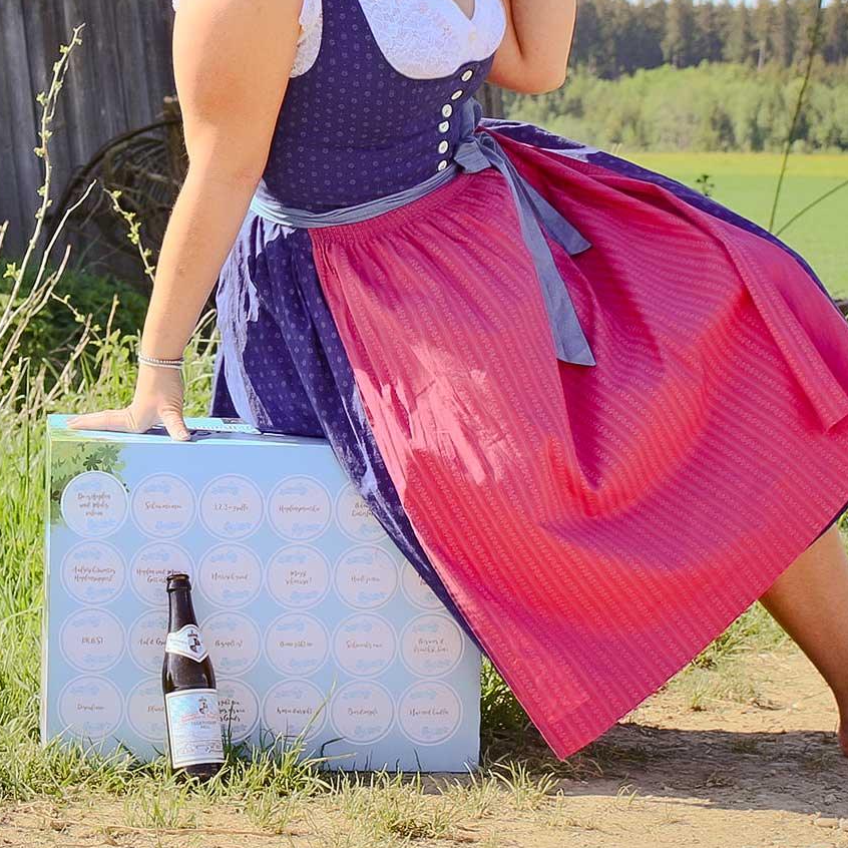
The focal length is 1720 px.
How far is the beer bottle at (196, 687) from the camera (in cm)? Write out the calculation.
Edges: (179, 572), (199, 777)
Actual size ≈ 28.7 cm
Apparent size = √((199 - 179)² + (777 - 572)²) = 206 px
Distance from the camera = focal length × actual size / apparent size = 1720 × 28.7 / 206 = 239.6 cm
